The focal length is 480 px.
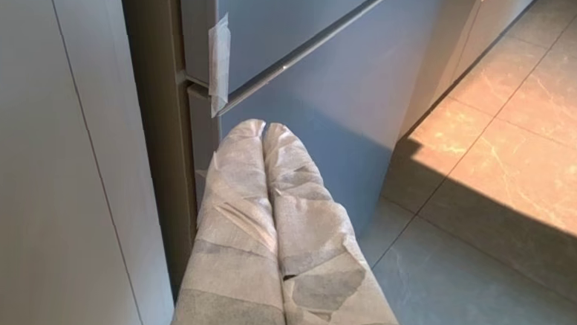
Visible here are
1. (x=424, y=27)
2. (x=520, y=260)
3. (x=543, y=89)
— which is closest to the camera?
(x=424, y=27)

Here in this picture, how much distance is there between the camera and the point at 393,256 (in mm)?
1334

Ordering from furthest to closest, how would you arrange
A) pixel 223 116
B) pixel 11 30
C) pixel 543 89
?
pixel 543 89
pixel 223 116
pixel 11 30

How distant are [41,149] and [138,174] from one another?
0.504ft

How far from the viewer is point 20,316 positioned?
19.35 inches

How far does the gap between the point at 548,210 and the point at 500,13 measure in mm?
754

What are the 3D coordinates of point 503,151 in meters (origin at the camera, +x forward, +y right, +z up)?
(1.660, 0.683, 0.035)

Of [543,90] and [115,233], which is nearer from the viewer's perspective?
[115,233]

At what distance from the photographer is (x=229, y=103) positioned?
50.0 cm

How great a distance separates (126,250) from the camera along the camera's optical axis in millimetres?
605

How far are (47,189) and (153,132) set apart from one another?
15.2 cm

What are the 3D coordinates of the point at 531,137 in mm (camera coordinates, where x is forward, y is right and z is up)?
(1716, 792, 83)

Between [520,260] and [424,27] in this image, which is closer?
[424,27]

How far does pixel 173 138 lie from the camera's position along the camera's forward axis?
55.5cm

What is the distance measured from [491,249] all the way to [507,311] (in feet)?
0.604

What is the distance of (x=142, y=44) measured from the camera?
0.472m

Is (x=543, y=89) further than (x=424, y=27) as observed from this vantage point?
Yes

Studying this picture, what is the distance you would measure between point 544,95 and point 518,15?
1.757 feet

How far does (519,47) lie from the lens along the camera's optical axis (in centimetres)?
209.2

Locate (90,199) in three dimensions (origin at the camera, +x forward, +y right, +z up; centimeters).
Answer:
(50.6, -21.9, -4.1)

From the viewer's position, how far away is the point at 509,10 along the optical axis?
193.1 cm

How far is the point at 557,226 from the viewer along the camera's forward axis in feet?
4.761

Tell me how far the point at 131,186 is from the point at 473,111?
4.910 ft
